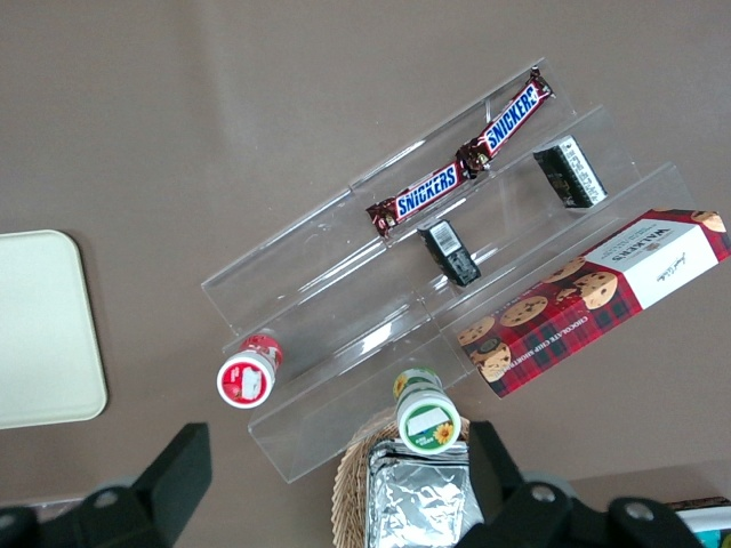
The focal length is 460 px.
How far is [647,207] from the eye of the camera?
0.528 meters

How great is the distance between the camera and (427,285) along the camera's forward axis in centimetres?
58.6

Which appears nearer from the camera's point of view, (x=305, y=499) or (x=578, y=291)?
(x=578, y=291)

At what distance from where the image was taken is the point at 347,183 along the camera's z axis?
563 mm

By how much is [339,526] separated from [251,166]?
1.499ft

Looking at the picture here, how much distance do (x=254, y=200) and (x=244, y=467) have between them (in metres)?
0.358

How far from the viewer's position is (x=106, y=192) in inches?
22.16

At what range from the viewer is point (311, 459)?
1.624ft

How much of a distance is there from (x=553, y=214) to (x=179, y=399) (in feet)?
1.769

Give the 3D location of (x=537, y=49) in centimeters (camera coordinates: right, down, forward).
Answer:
(19.9, -26.7, 55.0)

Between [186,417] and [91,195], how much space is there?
1.023 feet

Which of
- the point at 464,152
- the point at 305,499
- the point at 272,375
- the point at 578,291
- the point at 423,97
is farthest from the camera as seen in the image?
the point at 305,499

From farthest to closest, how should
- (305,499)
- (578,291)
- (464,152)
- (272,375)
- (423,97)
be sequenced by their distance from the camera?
(305,499), (423,97), (464,152), (272,375), (578,291)

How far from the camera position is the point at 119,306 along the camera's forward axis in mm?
582

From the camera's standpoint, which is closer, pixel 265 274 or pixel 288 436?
pixel 288 436

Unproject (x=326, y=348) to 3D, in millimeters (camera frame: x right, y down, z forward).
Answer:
(-60, 101, 588)

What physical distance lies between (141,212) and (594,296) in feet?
1.693

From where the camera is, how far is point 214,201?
0.565 meters

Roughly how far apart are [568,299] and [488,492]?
301 millimetres

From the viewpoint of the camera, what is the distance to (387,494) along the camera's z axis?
0.538 m

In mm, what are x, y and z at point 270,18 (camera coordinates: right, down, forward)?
(-121, -299, 540)

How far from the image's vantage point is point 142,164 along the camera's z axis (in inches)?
22.03

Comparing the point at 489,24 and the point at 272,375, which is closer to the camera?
the point at 272,375
